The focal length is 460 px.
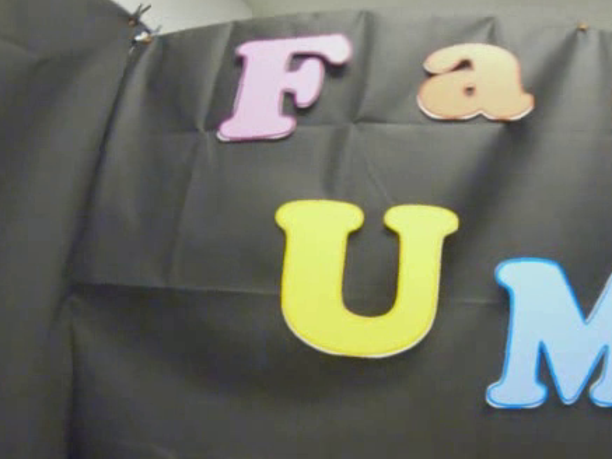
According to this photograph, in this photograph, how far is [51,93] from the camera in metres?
0.671

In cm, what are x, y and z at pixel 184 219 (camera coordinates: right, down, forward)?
(-20.5, -2.5, 73.5)

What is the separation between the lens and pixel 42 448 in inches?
21.50

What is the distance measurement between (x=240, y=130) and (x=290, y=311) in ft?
1.178

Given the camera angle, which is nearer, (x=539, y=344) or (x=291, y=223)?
(x=539, y=344)

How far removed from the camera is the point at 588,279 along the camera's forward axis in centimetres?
56.8

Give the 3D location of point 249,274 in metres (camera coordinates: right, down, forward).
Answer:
(-0.087, 0.078, 0.685)

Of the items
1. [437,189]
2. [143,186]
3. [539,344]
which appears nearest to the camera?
[539,344]

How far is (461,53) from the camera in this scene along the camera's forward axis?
691 millimetres

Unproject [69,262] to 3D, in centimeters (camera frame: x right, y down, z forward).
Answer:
(-41.1, 4.6, 69.5)

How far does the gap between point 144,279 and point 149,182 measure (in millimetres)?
196

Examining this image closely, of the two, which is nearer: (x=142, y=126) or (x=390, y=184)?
(x=390, y=184)

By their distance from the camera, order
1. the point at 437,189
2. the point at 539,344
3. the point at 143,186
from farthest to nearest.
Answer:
the point at 143,186 > the point at 437,189 > the point at 539,344

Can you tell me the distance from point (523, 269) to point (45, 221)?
2.470 feet

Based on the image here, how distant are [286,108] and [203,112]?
0.157 m

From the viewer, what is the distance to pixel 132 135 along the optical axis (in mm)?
809

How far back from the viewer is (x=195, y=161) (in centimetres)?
76.0

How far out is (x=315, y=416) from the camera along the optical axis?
609mm

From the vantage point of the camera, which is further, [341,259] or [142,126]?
[142,126]

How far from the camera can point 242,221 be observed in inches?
27.93

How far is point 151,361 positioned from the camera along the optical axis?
67.9 centimetres

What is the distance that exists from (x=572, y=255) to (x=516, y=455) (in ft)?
1.180

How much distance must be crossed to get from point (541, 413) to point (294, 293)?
427 mm
